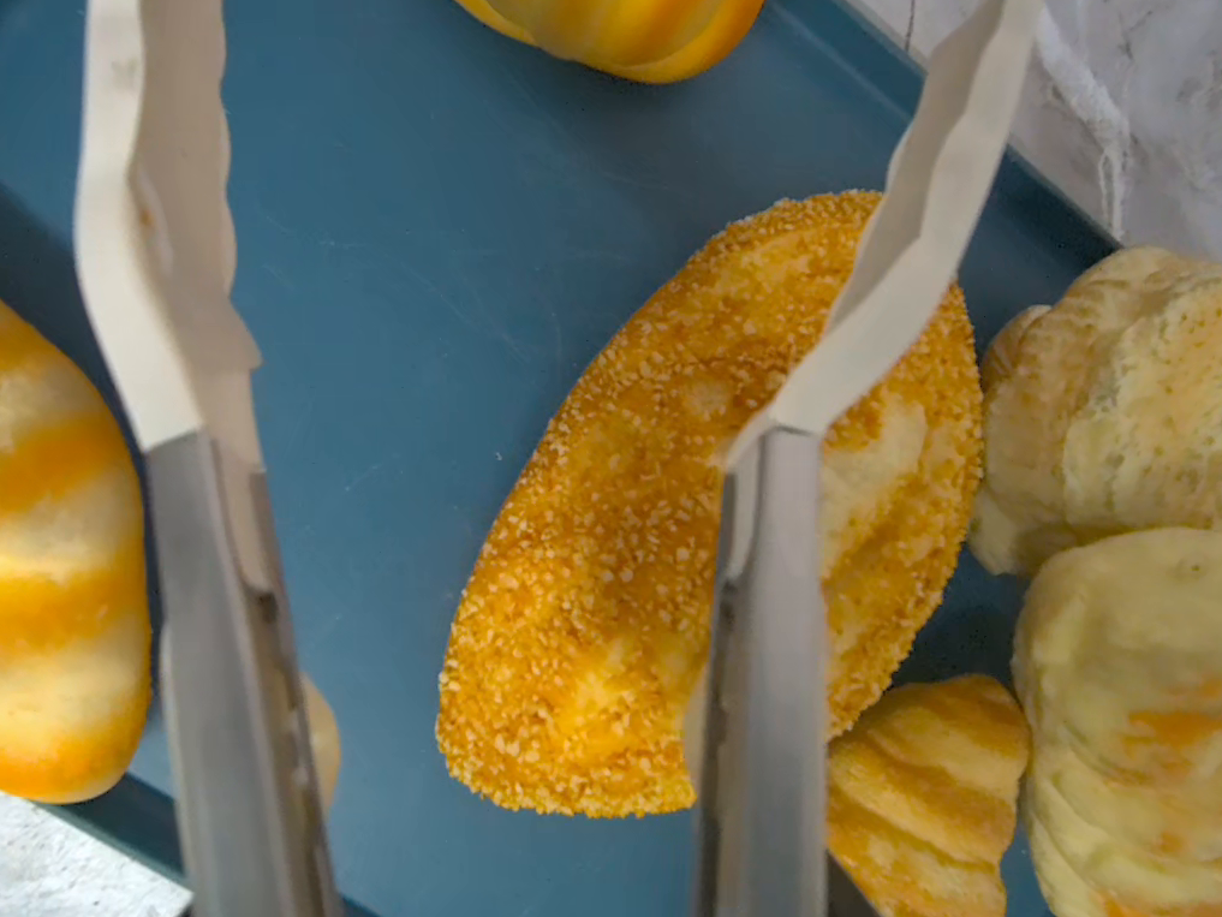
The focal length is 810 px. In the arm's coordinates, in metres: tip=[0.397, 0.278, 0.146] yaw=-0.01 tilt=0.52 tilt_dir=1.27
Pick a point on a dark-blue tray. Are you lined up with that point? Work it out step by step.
Dark-blue tray: pixel (477, 194)
Spot straight below the gripper: (452, 642)
Offset right in the image: about 0.008 m
Offset up in the image: about 0.105 m
Image right, in the arm's axes = (cos(yaw), sin(yaw)) = (cos(-0.01), sin(-0.01)) = (1.000, -0.010)
Image up, in the arm's axes = (-sin(yaw), cos(yaw)) = (0.010, 1.000)
Move = offset right * image right + offset up * image up = 0.008 * (1.000, -0.010) + 0.105 * (0.010, 1.000) = (0.009, 0.105) m
Goal = tip + move = (0.397, 0.278) + (0.009, 0.105) = (0.406, 0.383) m
Length of the move = sqrt(0.009^2 + 0.105^2) = 0.105 m
Lined up (within 0.02 m)? 0.105 >= 0.02, so no
